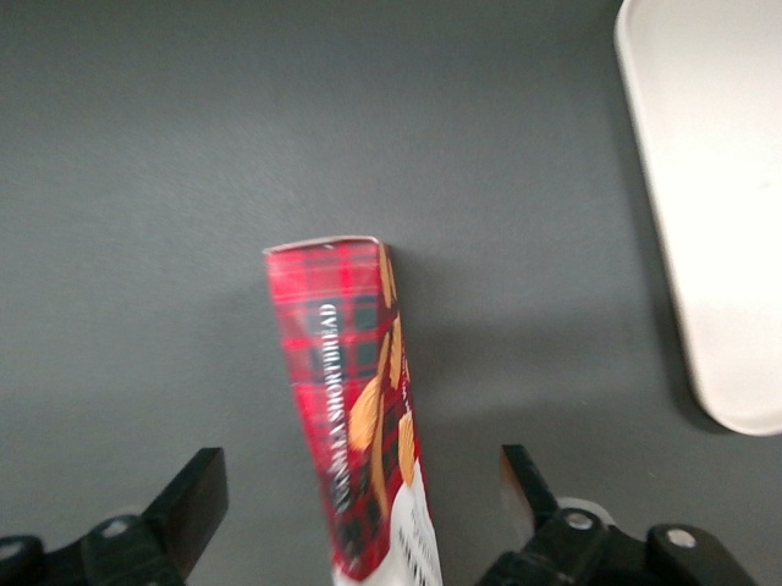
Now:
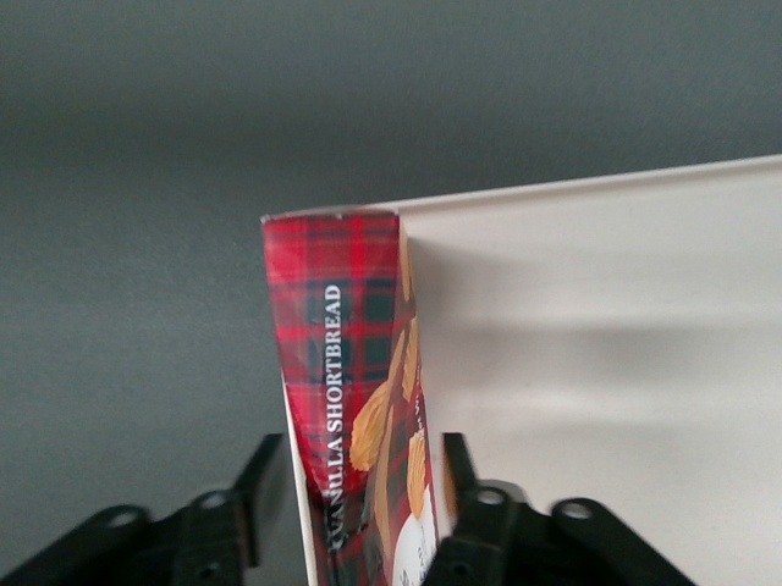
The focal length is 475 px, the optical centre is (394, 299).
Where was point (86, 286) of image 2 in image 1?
[431, 71]
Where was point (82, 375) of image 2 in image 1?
[439, 154]
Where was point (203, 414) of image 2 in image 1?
[555, 175]
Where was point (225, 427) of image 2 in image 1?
[576, 185]
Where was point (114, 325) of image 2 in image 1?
[463, 104]
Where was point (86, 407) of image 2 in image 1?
[447, 182]
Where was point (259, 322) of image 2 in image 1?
[595, 86]
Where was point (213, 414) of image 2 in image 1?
[564, 174]
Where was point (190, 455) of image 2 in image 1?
[547, 215]
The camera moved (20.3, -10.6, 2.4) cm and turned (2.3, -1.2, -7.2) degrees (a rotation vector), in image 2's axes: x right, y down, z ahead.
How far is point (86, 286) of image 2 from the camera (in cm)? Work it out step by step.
Same point in image 1: (431, 71)
Lens distortion: small
Without the rotation = (431, 71) rotated by (-2.3, 1.2, 7.2) degrees = (467, 100)
Shift in x = 467 − 86 = 381 px
Pixels from centre = 467 − 394 = 73 px
Depth = (focal length × move right − pixels from centre × move ahead) / shift = (475 × 20.3 − 73 × 2.4) / 381 = (9642.5 − 175.2) / 381 = 9467.3 / 381 = 24.8 cm
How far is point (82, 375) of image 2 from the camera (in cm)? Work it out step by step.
Same point in image 1: (439, 154)
Lens distortion: small
Without the rotation = (439, 154) rotated by (-2.3, 1.2, 7.2) degrees = (465, 182)
Shift in x = 465 − 82 = 383 px
Pixels from centre = 465 − 394 = 71 px
Depth = (focal length × move right − pixels from centre × move ahead) / shift = (475 × 20.3 − 71 × 2.4) / 383 = (9642.5 − 170.4) / 383 = 9472.1 / 383 = 24.7 cm
